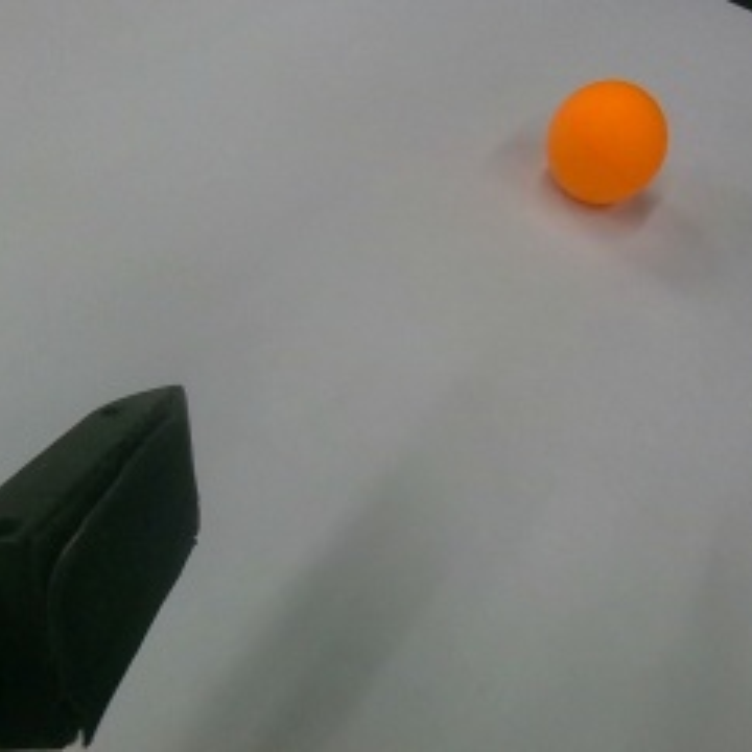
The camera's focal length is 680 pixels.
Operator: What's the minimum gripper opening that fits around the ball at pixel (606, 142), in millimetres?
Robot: About 38 mm across.
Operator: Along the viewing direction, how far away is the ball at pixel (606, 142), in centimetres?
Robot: About 21.7 cm from the camera.
